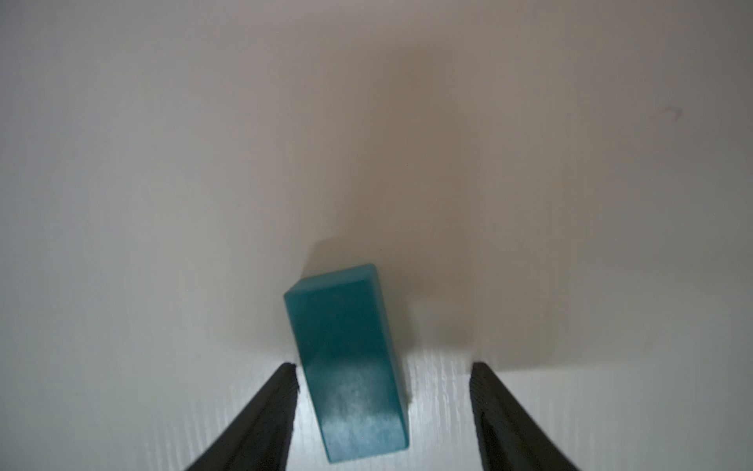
(1) The gripper needs to line up with the teal block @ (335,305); what side-to-side move does that take (cm)? Reply in plain English.
Solution: Something like 1.4 cm to the left.
(2) For the teal block, give the up-or-down offset from the gripper's boresight in the wrist image. (Unit: cm) Reply in plain English.
Solution: 3.2 cm up in the wrist view.
